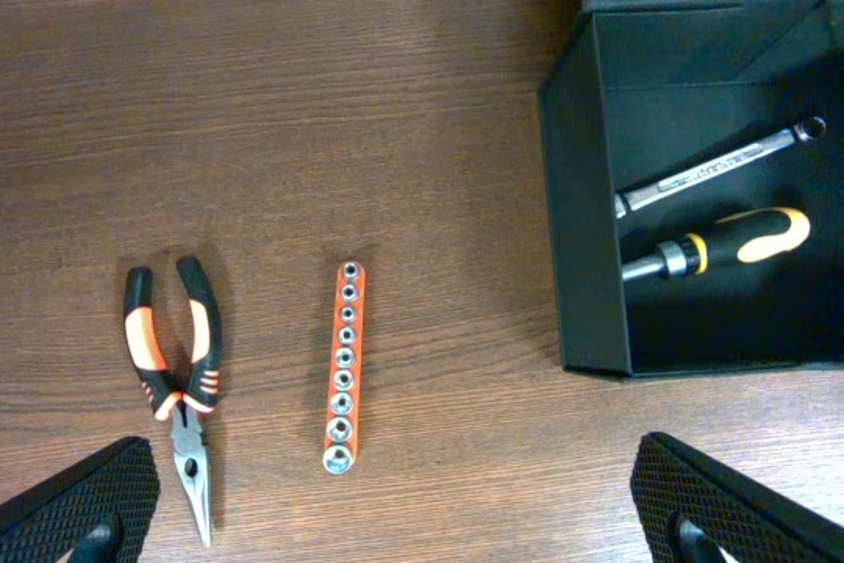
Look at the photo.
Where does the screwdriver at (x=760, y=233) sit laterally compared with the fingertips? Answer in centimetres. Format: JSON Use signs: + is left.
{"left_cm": -20.6}
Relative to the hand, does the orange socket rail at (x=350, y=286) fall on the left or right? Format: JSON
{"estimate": "left"}
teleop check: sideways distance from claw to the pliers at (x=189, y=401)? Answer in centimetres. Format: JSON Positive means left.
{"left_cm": 11.8}
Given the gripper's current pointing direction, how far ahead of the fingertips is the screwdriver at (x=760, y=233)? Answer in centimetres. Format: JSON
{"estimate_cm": 19.8}
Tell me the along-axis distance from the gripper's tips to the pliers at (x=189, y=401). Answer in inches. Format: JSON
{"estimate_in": 6.2}
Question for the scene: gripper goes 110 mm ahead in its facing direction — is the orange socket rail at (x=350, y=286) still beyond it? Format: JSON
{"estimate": true}
